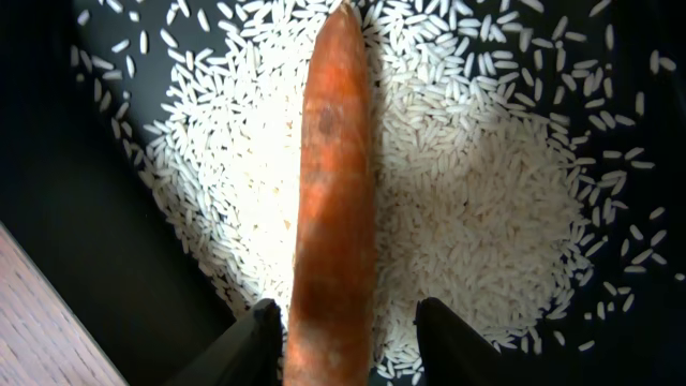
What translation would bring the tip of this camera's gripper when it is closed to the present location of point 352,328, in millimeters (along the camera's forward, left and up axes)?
(5, -3, -5)

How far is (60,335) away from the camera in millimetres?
141

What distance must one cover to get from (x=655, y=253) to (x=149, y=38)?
181mm

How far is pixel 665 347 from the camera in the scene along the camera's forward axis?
4.92 inches

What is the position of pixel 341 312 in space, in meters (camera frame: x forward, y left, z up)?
(0.098, 0.001, -0.034)

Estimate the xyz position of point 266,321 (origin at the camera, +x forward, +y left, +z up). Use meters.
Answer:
(0.086, 0.020, -0.031)

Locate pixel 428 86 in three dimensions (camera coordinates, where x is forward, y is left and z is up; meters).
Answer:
(0.107, -0.025, 0.033)

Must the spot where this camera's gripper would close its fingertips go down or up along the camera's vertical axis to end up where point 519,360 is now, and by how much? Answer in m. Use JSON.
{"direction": "down", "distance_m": 0.028}

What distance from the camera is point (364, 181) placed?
0.324 feet

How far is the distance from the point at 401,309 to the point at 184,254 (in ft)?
0.26

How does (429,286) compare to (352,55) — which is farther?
(429,286)

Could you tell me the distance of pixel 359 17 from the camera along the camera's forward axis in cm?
10.2

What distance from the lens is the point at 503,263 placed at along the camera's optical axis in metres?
0.12

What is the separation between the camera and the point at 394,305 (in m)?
0.12

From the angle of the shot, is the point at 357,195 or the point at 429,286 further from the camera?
the point at 429,286

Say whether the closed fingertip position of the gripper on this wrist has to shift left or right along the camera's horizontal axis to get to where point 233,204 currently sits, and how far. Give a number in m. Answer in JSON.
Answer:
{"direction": "left", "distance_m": 0.037}

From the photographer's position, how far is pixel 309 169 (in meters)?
0.10

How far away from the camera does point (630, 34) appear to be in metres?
0.10

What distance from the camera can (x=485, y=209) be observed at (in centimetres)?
11.5

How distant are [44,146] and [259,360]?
8.9cm

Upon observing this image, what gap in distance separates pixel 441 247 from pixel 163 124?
102 mm

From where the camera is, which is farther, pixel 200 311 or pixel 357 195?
pixel 200 311

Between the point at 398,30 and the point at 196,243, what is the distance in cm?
9.8

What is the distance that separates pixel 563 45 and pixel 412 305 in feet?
0.32

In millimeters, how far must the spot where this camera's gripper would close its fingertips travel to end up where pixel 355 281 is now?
10
